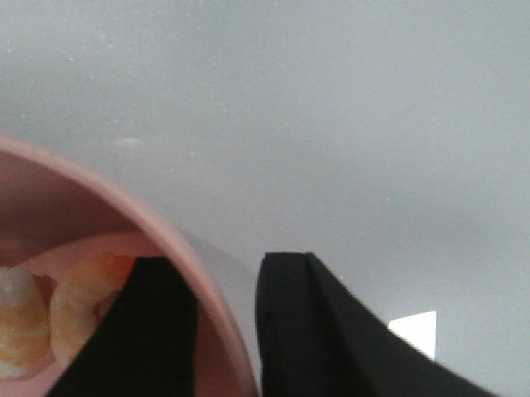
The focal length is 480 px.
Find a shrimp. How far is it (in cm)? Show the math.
Pixel: (101, 273)
Endpoints: (50, 345), (112, 252)
Apparent size = sqrt((112 - 50)**2 + (345 - 252)**2) = 112 px
True size ~ 3.6 cm
Depth = focal length * true size / apparent size = 480 * 3.6 / 112 = 15.4 cm
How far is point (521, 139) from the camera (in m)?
0.14
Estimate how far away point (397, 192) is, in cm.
14.1
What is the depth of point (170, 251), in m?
0.15
